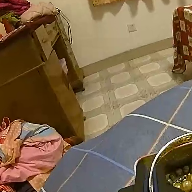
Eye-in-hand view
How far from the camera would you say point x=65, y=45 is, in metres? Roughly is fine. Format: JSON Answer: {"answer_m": 1.84}
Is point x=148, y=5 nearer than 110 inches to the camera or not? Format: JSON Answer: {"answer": true}
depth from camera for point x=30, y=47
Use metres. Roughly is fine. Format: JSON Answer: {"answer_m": 0.97}
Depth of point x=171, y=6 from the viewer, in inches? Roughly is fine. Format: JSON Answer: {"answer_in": 79}
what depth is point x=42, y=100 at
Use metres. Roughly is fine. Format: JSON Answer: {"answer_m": 1.11}
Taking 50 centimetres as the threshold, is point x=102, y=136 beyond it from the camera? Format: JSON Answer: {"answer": false}
